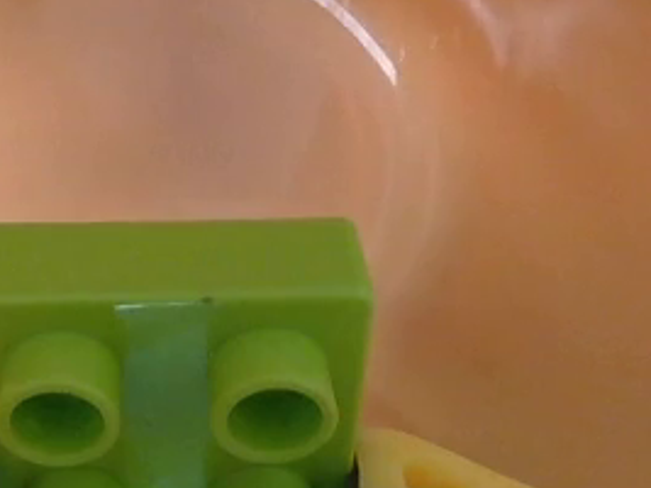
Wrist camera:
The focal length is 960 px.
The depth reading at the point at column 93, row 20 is 131 mm.
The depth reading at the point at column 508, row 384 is 138 mm.
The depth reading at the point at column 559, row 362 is 131 mm.
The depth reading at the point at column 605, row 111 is 114 mm.
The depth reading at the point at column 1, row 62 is 129 mm.
